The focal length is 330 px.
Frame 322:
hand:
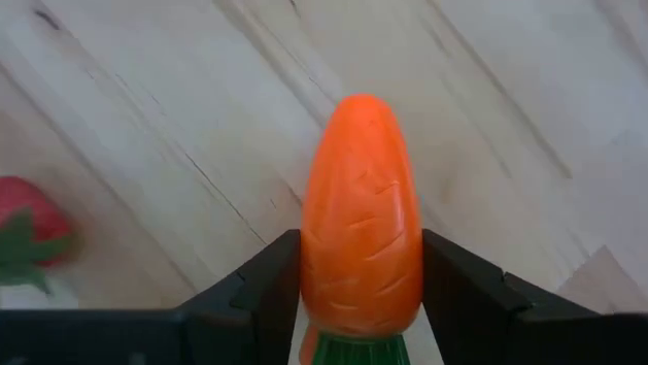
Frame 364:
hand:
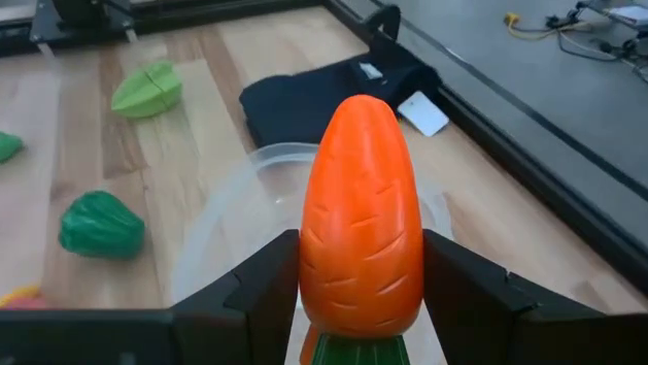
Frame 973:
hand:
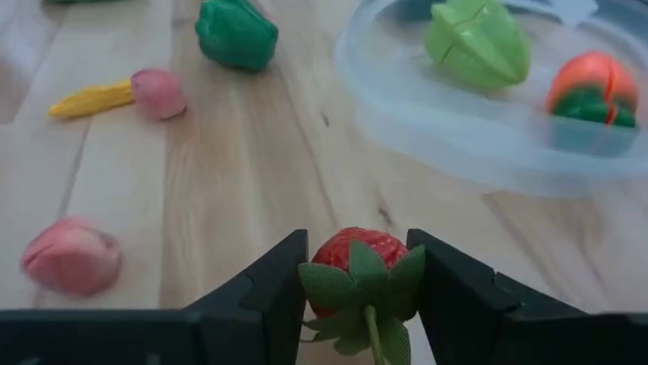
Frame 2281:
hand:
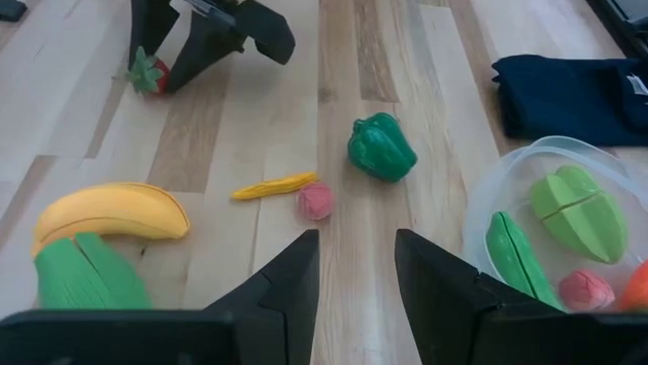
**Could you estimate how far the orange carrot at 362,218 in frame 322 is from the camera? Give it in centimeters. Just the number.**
9.4

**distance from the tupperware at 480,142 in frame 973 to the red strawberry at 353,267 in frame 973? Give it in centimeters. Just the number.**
8.8

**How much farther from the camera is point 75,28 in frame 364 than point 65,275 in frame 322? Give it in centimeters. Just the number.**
33.0

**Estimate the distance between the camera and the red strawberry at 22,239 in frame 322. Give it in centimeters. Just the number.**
10.4

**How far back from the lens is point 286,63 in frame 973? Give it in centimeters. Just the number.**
25.2

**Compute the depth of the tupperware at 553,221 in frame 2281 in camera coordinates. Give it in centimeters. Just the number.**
26.1

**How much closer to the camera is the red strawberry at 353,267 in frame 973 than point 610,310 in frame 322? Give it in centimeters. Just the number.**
6.5

